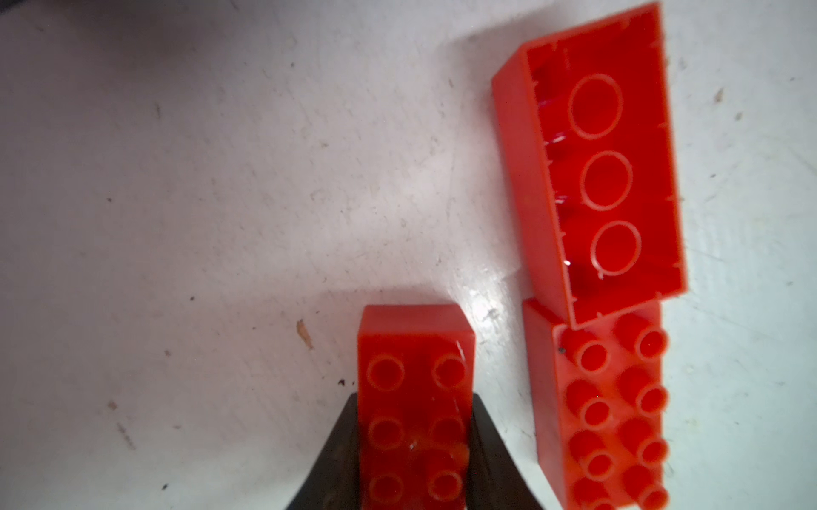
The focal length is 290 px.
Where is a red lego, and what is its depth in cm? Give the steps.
Location: (580, 87)
Edge pixels: (572, 29), (622, 312)
Size in the image = √((622 - 572)² + (312 - 29)²) = 287 px
True size ≈ 6.3 cm
Distance from the camera = focal length · true size / size in the image = 290 · 6.3 / 287 = 6.4 cm
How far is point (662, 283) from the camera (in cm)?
7.3
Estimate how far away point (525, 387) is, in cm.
9.8
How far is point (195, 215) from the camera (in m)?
0.083
